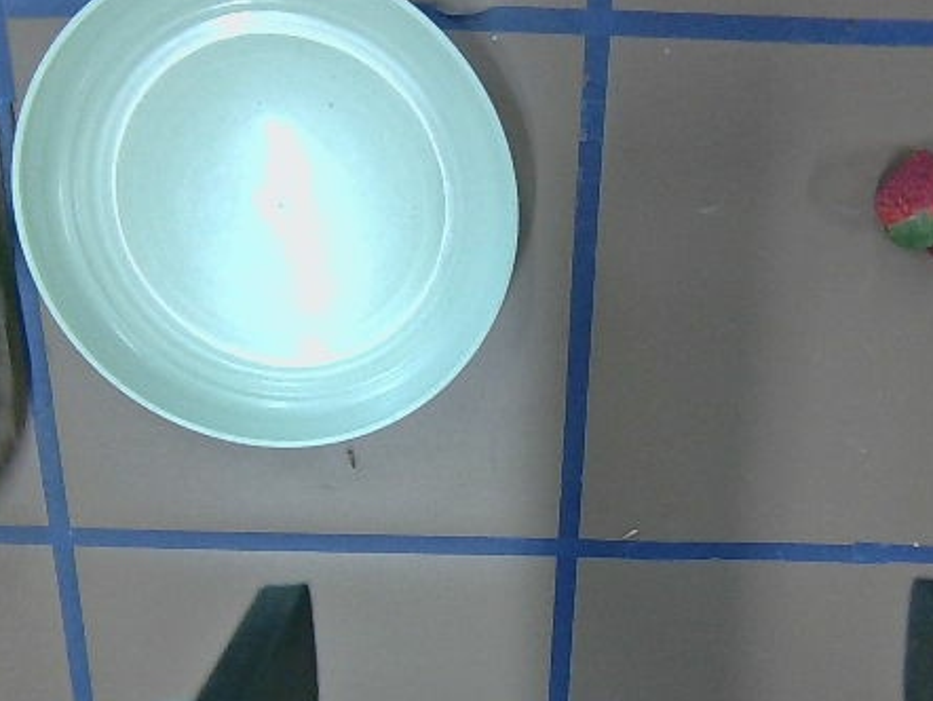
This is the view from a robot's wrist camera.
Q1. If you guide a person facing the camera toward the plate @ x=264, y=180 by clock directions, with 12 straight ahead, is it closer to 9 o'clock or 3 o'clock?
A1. 3 o'clock

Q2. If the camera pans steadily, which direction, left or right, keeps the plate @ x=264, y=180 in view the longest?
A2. left

